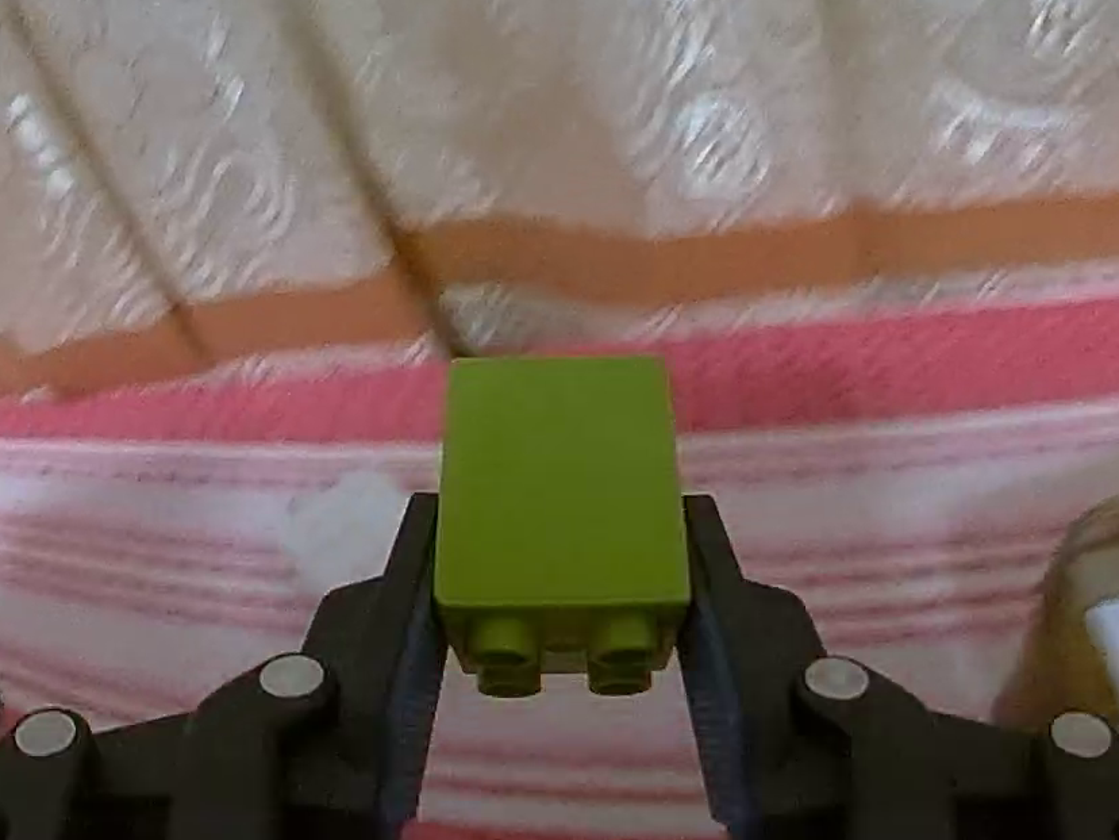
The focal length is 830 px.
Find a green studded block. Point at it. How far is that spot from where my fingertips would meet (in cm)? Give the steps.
Where the fingertips would meet: at (561, 533), depth ≈ 12.9 cm
Green studded block: at (564, 541), depth ≈ 10.0 cm
Forward = object depth − fingertip depth = 10.0 − 12.9 = -2.9 cm
Right of the fingertips ≈ 0.0 cm
Down from the fingertips ≈ -0.7 cm
Straight-line distance = √(forward² + right² + down²) = √((-2.9)² + 0.0² + (-0.7)²) = 3.0 cm
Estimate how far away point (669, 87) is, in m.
0.233
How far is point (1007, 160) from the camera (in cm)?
24.0
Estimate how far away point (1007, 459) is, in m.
0.201
